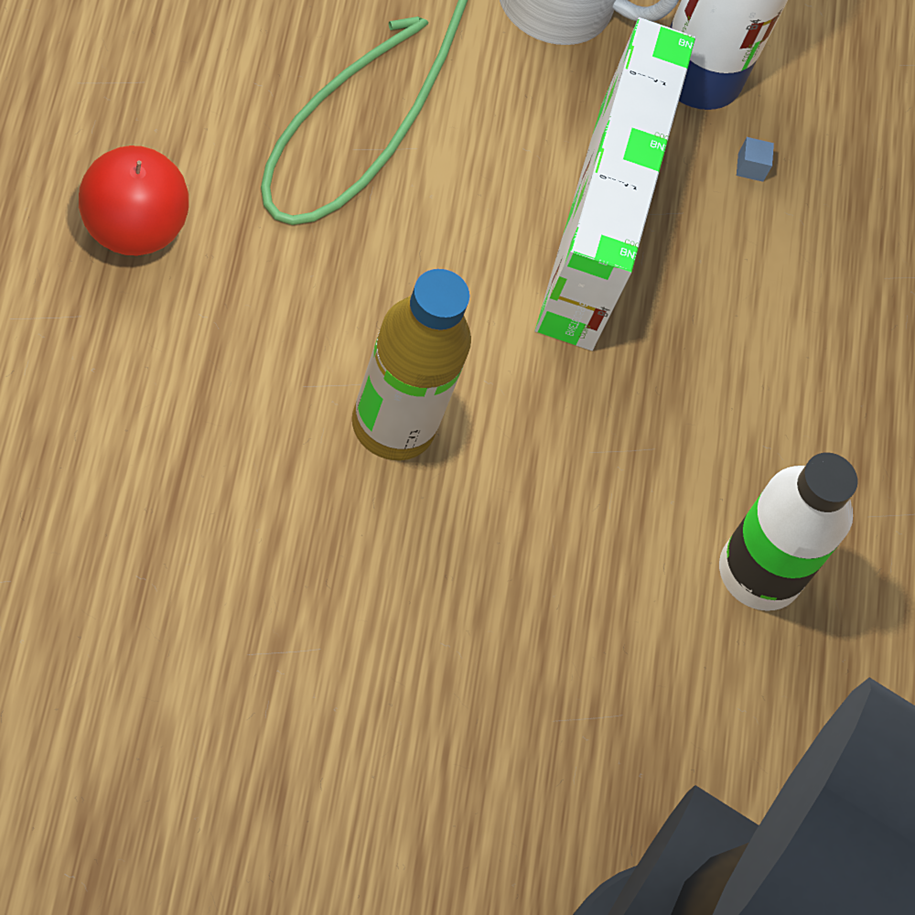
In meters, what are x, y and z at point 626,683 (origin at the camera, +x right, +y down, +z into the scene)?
(0.095, 0.127, 1.317)

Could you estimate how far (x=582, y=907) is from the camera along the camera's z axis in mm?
1217

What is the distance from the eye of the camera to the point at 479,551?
1.336m

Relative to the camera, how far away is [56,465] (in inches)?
51.52

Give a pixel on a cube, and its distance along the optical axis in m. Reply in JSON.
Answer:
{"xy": [755, 159], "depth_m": 1.483}

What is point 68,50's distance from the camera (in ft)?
4.721

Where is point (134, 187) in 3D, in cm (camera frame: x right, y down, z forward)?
(-18.5, -15.5, 133.4)

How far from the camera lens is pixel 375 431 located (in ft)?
4.367

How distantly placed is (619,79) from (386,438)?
267 mm

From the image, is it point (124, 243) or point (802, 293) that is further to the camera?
point (802, 293)

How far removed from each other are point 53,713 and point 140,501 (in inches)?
5.31

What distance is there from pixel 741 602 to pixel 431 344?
25.3 centimetres

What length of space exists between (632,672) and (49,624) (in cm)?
32.6

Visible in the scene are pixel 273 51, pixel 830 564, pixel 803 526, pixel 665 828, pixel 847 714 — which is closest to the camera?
pixel 847 714

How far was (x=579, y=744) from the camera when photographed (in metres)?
1.294

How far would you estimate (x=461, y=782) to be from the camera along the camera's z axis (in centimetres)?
127.0

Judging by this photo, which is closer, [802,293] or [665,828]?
[665,828]

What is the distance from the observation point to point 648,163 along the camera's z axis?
1371mm
